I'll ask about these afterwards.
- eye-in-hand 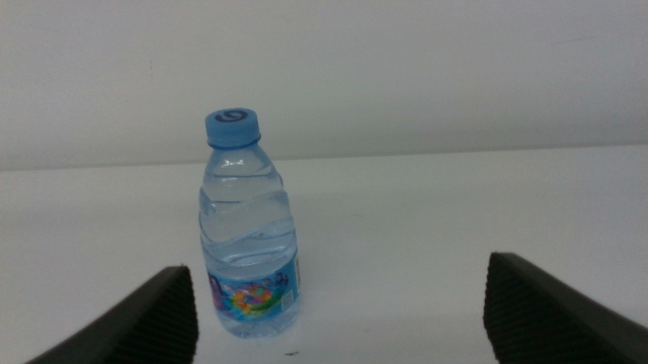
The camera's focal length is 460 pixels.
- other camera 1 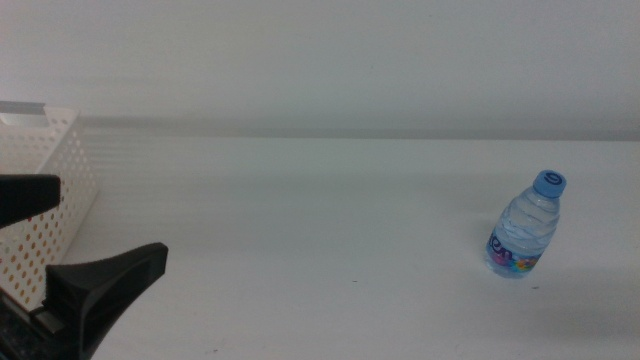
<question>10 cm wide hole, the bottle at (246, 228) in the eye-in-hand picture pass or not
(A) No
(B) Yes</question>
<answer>B</answer>
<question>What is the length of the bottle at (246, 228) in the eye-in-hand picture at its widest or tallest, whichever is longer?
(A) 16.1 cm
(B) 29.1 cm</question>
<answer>A</answer>
